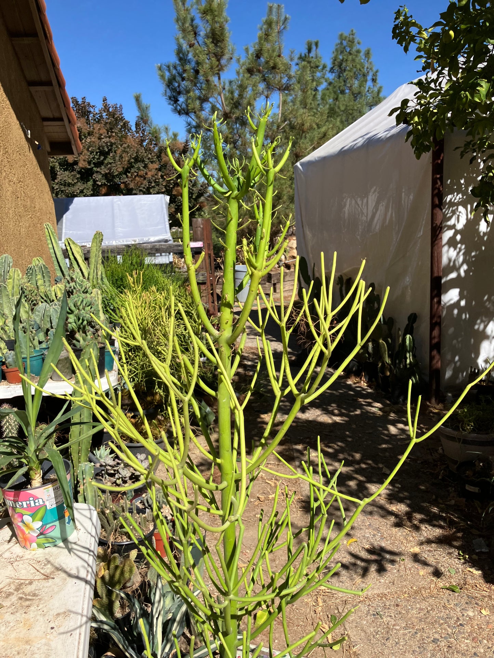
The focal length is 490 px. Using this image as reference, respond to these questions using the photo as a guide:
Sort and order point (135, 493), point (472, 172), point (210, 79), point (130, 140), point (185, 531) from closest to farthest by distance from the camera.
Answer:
point (185, 531) < point (135, 493) < point (472, 172) < point (210, 79) < point (130, 140)

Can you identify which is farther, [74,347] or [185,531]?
[74,347]

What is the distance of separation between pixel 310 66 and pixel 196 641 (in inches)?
655

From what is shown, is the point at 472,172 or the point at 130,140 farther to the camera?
the point at 130,140

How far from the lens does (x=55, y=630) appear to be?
1.46 meters

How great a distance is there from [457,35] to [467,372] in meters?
3.40

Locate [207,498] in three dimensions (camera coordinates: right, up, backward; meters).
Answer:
(-0.10, -0.41, -1.17)

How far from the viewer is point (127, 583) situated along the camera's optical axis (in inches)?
94.4

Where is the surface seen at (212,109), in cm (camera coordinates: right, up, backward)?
(-90, 578, -1280)

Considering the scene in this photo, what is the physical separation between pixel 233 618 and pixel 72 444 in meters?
1.69

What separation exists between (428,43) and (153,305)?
301 centimetres

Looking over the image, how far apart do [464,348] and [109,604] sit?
427 centimetres

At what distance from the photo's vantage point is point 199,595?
2.49 metres

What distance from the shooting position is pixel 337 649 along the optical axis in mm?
2250

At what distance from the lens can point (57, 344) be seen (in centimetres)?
215

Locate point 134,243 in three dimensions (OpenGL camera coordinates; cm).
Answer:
(-178, 135, -768)

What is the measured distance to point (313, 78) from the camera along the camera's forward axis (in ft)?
47.7

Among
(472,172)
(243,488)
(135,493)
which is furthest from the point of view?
(472,172)

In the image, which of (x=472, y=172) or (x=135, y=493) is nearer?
(x=135, y=493)

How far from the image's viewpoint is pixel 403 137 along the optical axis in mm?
5227

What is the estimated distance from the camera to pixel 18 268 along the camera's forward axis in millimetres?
4500

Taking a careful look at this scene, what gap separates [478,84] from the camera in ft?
9.28

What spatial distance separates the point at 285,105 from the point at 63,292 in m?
10.8
